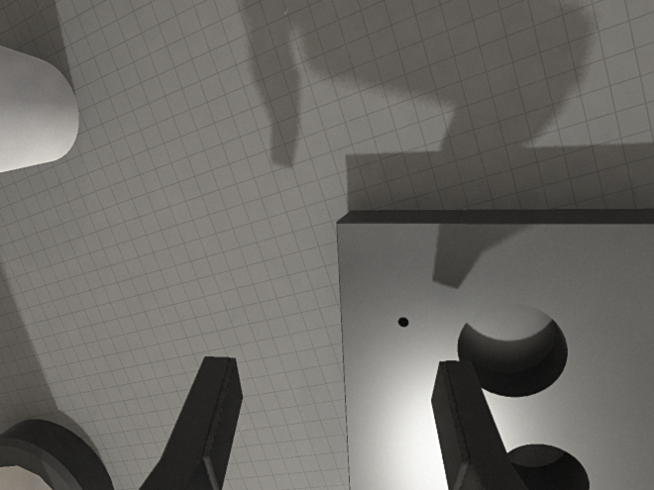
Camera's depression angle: 69 degrees
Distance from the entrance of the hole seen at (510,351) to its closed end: 0.7 in
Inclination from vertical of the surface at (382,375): 90 degrees
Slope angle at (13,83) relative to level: 83 degrees
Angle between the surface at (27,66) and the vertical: 8 degrees
